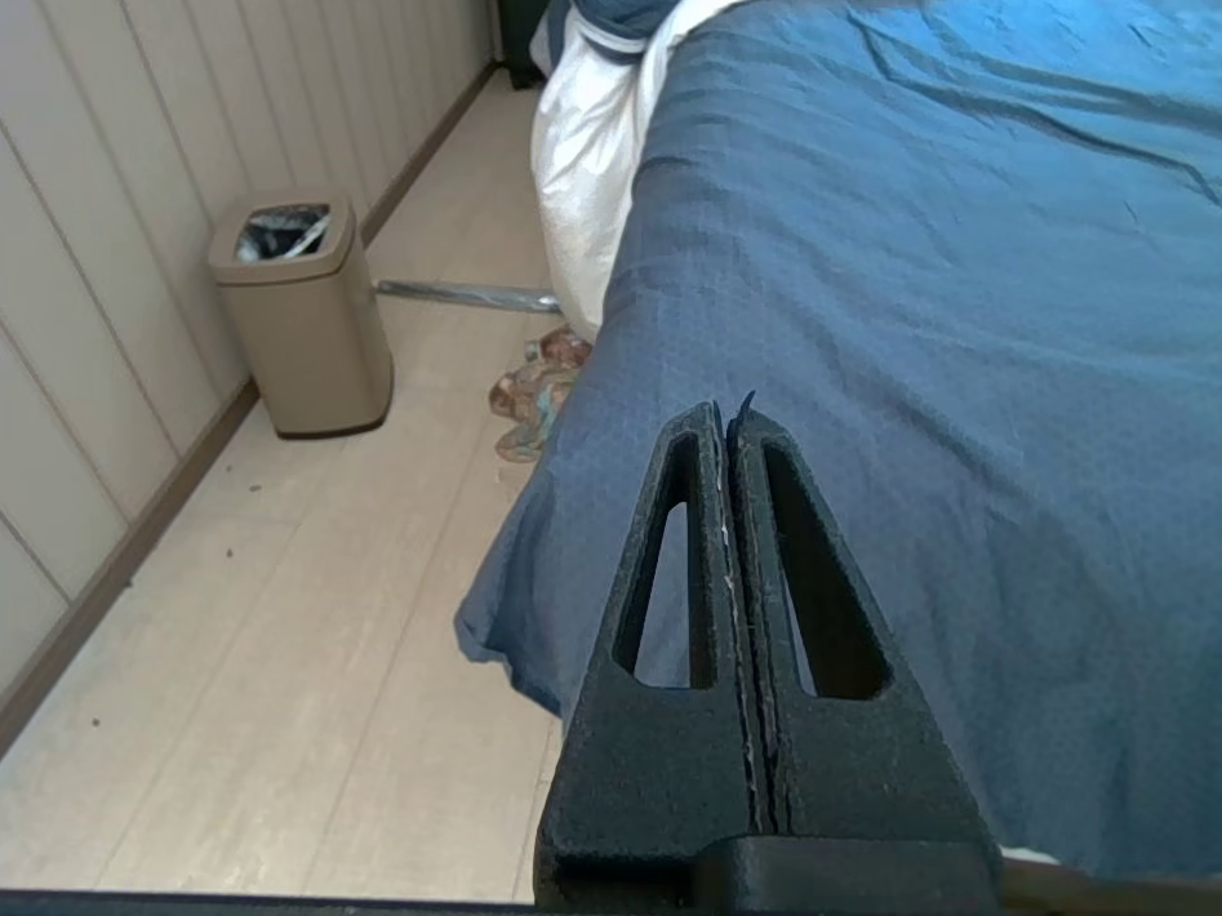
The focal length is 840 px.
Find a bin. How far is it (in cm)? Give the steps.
Location: (303, 318)
Edges: (272, 193), (331, 436)
Span in pixels = √((331 − 272)² + (436 − 193)²) = 250 px
Physical span ≈ 37.6 cm
Distance = focal length × physical span / span in pixels = 840 × 37.6 / 250 = 126.3 cm
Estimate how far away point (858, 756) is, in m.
0.078
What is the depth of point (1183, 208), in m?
0.562
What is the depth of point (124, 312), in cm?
110.1
